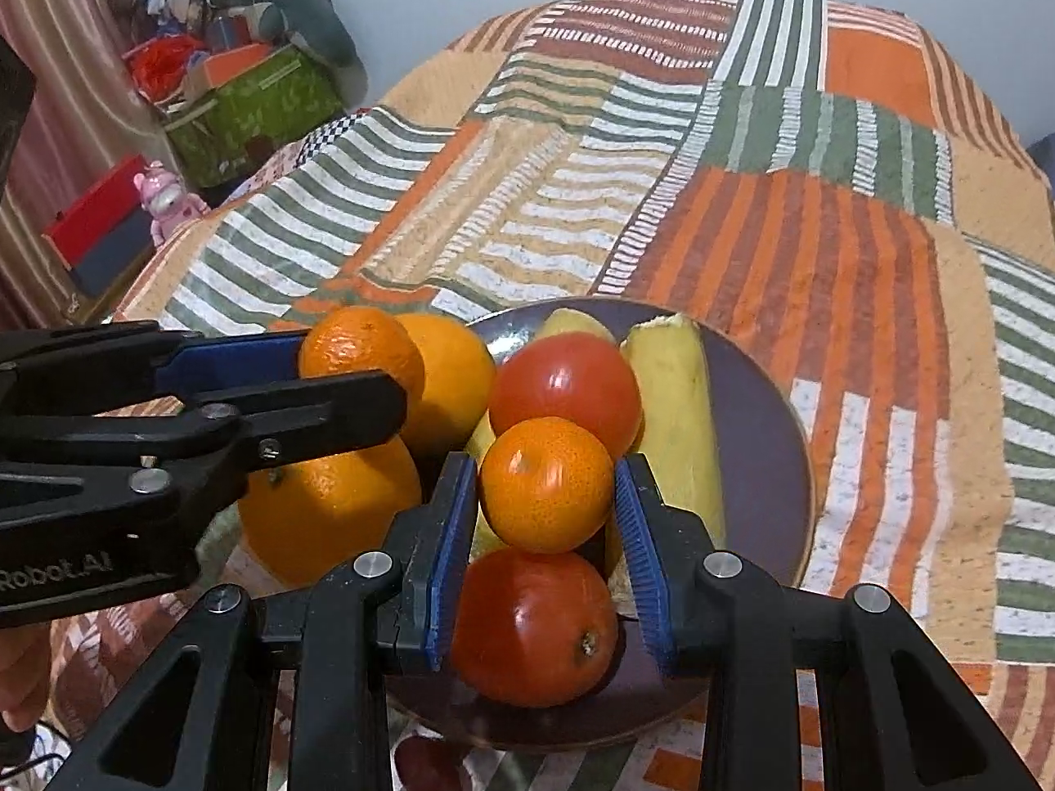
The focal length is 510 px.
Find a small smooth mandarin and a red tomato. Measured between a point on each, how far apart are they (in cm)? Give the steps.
Small smooth mandarin: pixel (546, 485), depth: about 11.7 cm
Red tomato: pixel (531, 624), depth: about 11.2 cm
Difference in the image plane: about 3.6 cm
Depth difference = 11.7 - 11.2 = 0.5 cm
Total distance = sqrt(difference in the image plane^2 + depth difference^2) = sqrt(3.6^2 + 0.5^2) = 3.6 cm
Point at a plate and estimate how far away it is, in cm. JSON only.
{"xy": [769, 460], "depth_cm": 16.4}
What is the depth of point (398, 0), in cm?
118.6
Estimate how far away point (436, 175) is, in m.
0.380
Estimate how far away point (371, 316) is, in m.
0.135
